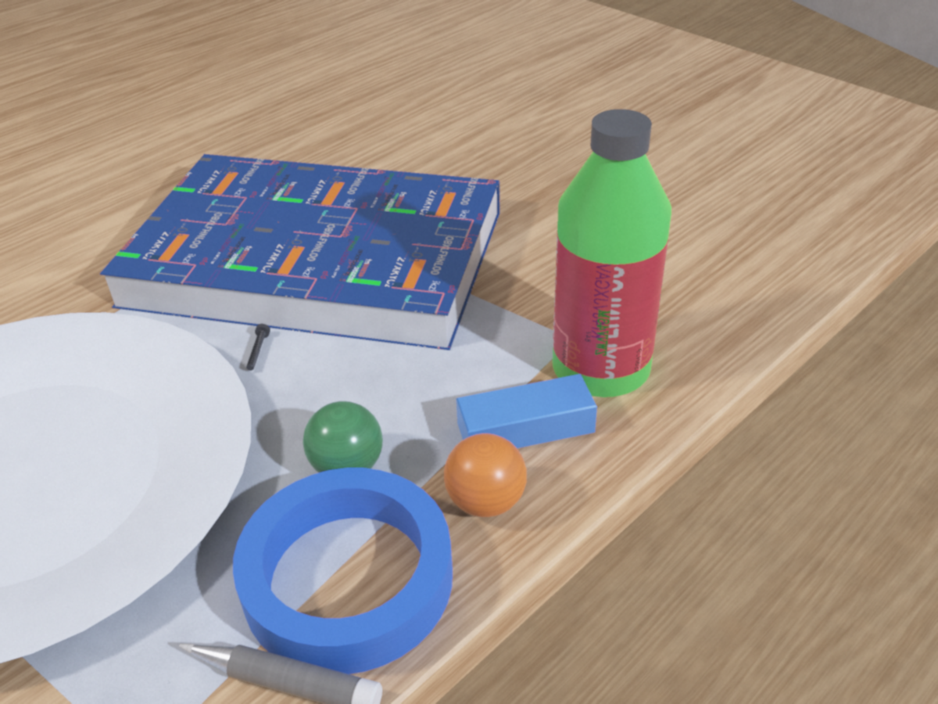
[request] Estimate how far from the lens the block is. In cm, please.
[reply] 51.3 cm
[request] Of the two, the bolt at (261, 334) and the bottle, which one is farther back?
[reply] the bolt
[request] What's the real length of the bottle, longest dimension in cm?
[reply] 16.8 cm
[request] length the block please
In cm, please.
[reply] 7.7 cm
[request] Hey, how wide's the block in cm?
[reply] 3.3 cm
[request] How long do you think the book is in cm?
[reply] 24.0 cm
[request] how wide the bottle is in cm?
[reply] 5.8 cm
